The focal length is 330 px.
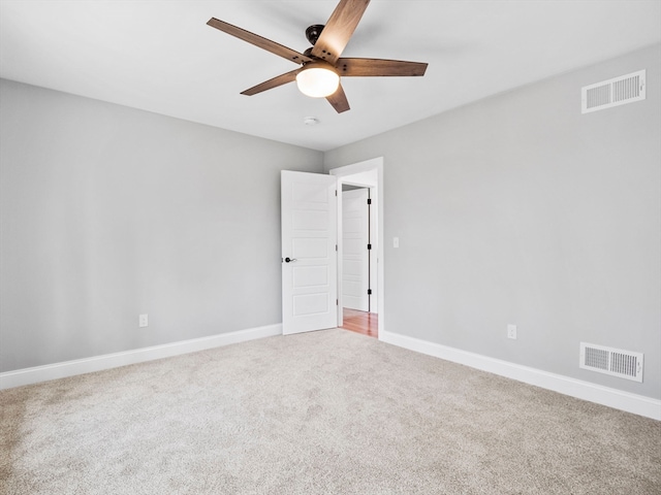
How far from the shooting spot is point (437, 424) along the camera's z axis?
2164mm

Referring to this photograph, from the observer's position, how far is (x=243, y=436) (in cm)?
205

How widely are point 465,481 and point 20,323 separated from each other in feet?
11.4

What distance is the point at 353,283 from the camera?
603 centimetres

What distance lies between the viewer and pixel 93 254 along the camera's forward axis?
10.1 ft

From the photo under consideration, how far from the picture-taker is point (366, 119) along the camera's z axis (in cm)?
360

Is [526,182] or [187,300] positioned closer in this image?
[526,182]

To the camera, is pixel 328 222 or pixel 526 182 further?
pixel 328 222

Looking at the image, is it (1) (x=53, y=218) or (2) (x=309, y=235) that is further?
(2) (x=309, y=235)

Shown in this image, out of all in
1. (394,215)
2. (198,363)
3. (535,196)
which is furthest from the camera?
(394,215)

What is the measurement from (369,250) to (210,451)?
4.29 meters

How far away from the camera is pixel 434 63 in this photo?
248cm

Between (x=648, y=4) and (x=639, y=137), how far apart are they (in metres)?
0.81

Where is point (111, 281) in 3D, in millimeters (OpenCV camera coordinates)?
(-2096, 321, 3180)

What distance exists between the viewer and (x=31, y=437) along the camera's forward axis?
204 centimetres

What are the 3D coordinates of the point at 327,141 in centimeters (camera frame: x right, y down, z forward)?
(-3, -141, 445)

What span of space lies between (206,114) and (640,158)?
12.2 ft

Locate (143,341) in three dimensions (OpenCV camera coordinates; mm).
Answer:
(-1900, 958, 3375)

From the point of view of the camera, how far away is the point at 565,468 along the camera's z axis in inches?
68.4

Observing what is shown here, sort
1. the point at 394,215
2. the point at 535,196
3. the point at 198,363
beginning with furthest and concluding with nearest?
the point at 394,215
the point at 198,363
the point at 535,196

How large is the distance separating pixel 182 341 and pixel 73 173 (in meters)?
1.93

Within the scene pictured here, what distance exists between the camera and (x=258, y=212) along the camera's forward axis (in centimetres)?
423

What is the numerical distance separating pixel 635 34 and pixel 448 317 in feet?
8.37
